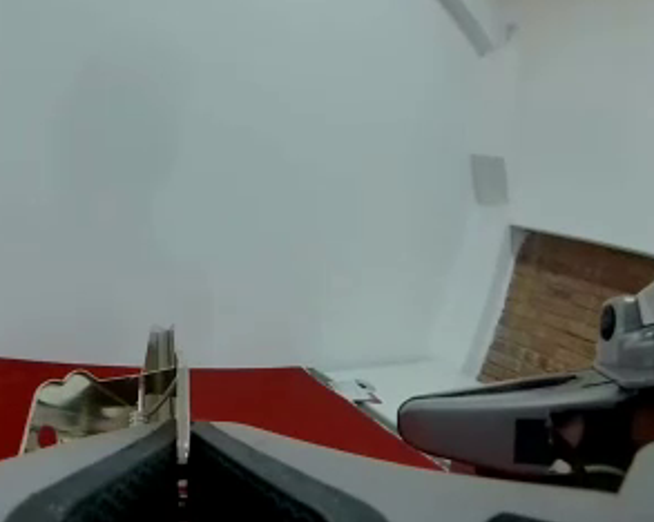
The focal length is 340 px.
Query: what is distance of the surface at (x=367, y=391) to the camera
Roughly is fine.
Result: 98 cm
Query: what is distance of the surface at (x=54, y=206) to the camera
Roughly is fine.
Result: 44 cm
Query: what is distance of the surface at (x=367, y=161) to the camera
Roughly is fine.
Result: 100 cm
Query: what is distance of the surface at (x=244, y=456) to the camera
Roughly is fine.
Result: 8 cm
